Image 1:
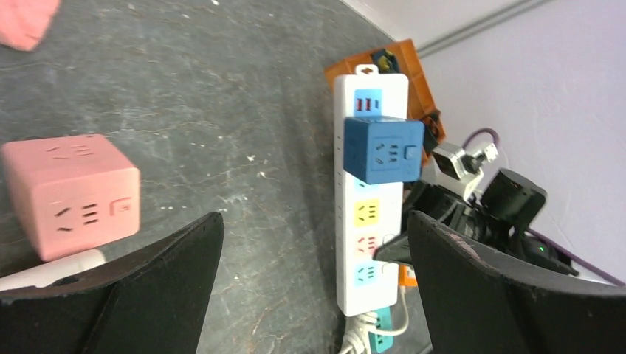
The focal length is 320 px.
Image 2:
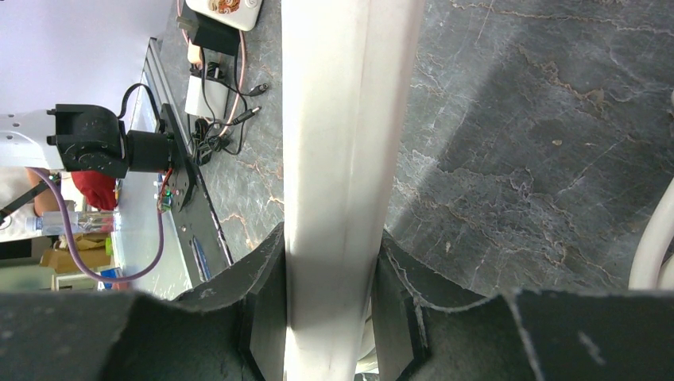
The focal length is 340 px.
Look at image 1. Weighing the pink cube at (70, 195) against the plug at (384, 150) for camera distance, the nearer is the pink cube.
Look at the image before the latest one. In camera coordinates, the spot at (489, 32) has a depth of 80.7 centimetres.
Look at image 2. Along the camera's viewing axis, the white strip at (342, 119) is 8.1 centimetres out.
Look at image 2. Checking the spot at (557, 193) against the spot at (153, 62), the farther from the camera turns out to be the spot at (153, 62).
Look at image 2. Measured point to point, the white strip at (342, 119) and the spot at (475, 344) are 5.5 centimetres apart.
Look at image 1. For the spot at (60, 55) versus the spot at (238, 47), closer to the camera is the spot at (60, 55).
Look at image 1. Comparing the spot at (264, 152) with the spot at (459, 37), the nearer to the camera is the spot at (264, 152).
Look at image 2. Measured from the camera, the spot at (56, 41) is 62.3 centimetres away.
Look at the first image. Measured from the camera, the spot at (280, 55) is 47.1 centimetres away.
